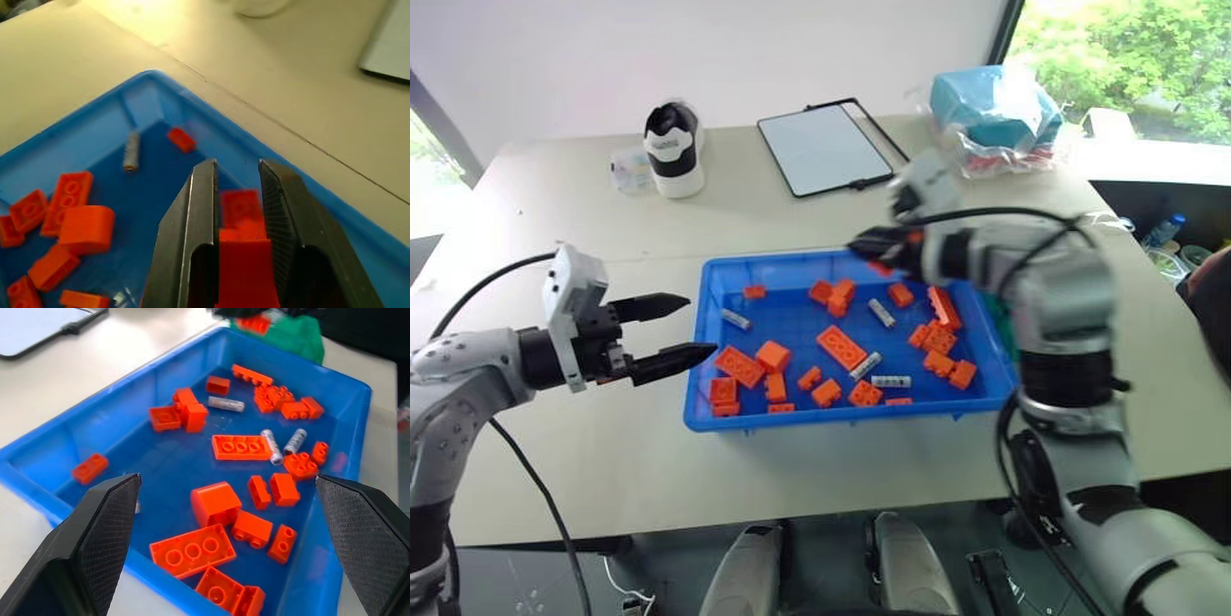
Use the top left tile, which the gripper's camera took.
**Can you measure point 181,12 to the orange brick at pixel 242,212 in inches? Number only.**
15.6

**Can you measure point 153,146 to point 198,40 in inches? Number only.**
8.1

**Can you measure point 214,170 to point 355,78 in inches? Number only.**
10.7

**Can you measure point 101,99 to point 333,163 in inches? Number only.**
8.8

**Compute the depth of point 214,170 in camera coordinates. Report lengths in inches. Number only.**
3.3

